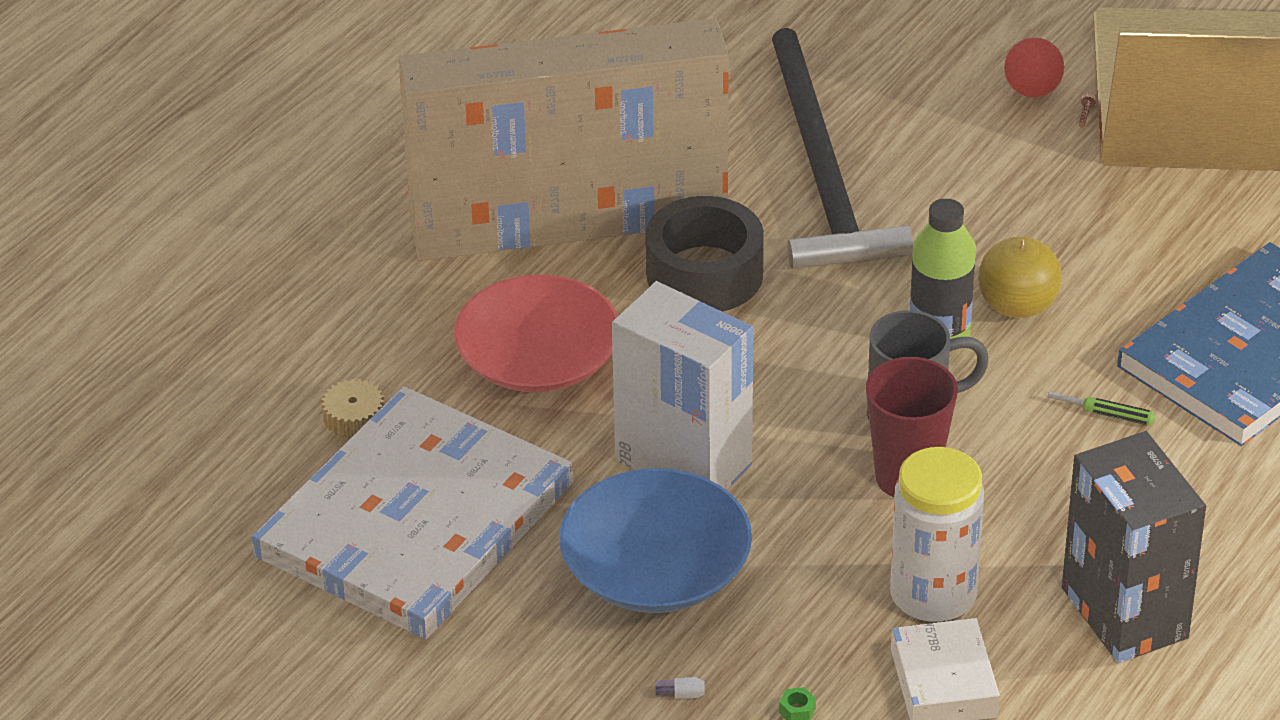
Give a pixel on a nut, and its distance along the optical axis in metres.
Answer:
[797, 698], 2.874 metres

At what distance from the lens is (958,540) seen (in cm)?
287.4

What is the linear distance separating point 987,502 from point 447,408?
0.468 metres

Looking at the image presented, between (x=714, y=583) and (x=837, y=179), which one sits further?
(x=837, y=179)

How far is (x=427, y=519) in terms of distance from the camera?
9.842ft

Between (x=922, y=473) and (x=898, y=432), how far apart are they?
0.116 m

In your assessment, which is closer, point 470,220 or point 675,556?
point 675,556

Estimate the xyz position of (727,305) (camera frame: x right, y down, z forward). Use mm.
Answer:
(78, -49, 3218)

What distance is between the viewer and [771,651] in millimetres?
2920

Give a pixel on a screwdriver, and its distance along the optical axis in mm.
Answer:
(1110, 408), 3106 mm

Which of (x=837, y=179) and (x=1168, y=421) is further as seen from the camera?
(x=837, y=179)

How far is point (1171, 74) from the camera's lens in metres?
3.224

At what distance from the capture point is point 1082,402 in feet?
10.225

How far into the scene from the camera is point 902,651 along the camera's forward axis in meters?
2.882

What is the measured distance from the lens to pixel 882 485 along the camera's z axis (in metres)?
3.047

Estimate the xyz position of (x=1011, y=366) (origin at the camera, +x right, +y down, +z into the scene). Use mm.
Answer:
(325, 6, 3164)

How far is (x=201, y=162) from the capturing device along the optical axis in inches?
133.24

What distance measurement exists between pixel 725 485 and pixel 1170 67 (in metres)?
0.567

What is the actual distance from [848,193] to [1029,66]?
221mm
